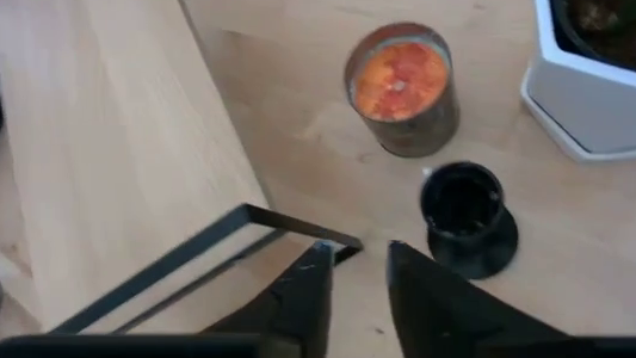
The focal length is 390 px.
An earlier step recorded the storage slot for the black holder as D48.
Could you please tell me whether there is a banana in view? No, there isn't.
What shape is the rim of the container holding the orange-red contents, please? Round
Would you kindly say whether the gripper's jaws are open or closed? The gripper's jaws are open.
Quick one: depth of the orange jar candle at 401,86? 28.4 cm
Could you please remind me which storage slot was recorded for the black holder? Slot D48
